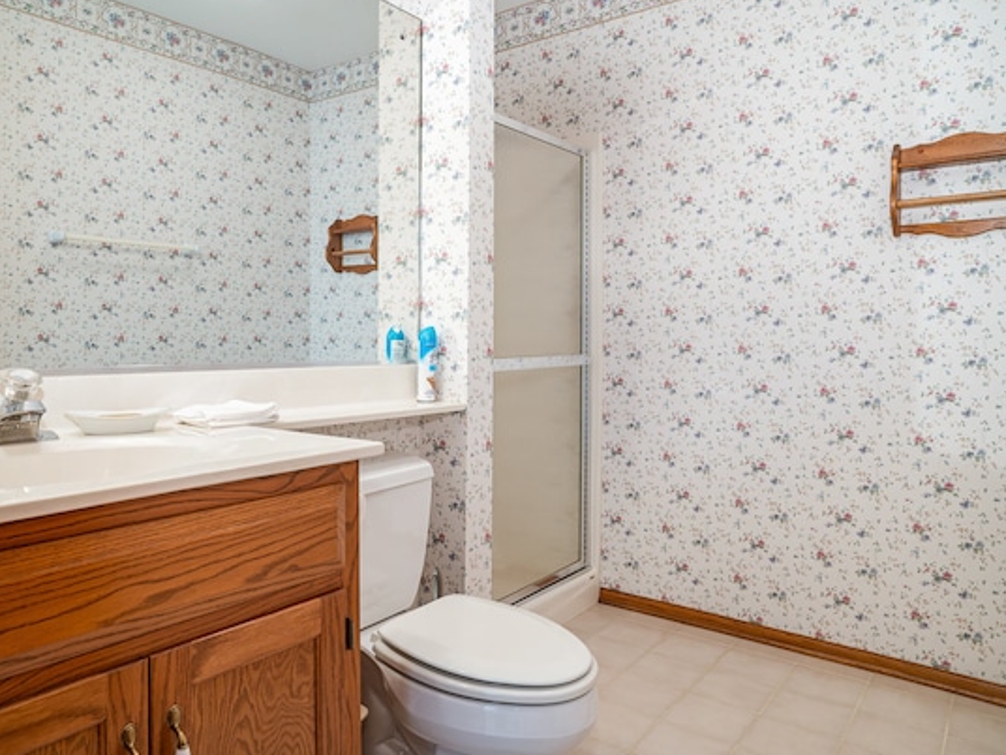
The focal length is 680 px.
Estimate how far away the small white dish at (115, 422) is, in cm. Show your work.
Opposite edges: (66, 416), (164, 414)
Actual size ≈ 18.5 cm
Size in pixels = sqrt((164 - 66)^2 + (416 - 414)^2) = 98 px
Distance from the camera = focal length * actual size / size in pixels = 680 * 18.5 / 98 = 128.4 cm
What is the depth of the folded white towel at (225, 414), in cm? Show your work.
Opposite edges: (172, 417), (278, 409)
Actual size ≈ 22.2 cm
Size in pixels = sqrt((278 - 172)^2 + (417 - 409)^2) = 106 px
Distance from the camera = focal length * actual size / size in pixels = 680 * 22.2 / 106 = 142.4 cm
